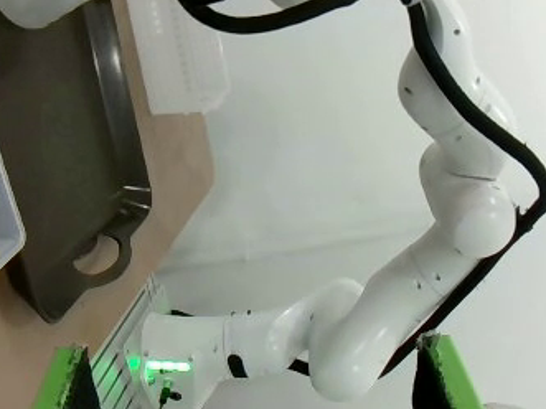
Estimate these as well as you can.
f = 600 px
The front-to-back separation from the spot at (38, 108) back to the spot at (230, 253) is 153.2 cm.
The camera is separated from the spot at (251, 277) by 206.4 cm.
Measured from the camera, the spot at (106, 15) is 60.4 cm away.
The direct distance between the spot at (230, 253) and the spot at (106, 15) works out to 146.2 cm.
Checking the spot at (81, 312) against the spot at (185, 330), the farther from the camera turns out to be the spot at (185, 330).
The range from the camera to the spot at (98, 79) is 61.7 cm.
